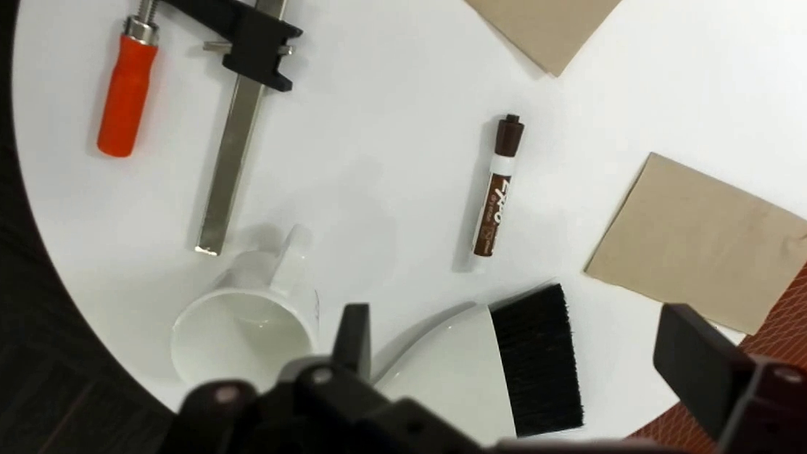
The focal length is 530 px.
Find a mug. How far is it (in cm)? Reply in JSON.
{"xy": [244, 328], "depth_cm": 39.5}
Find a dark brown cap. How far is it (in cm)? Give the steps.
Position in the image: (509, 128)
Edges: (503, 155), (514, 114)
Apparent size = √((514 - 503)² + (155 - 114)²) = 42 px
Actual size ≈ 2.9 cm
Distance from the camera = focal length × actual size / apparent size = 530 × 2.9 / 42 = 36.6 cm
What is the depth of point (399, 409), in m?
0.096
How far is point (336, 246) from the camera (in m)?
0.413
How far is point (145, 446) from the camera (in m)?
1.465
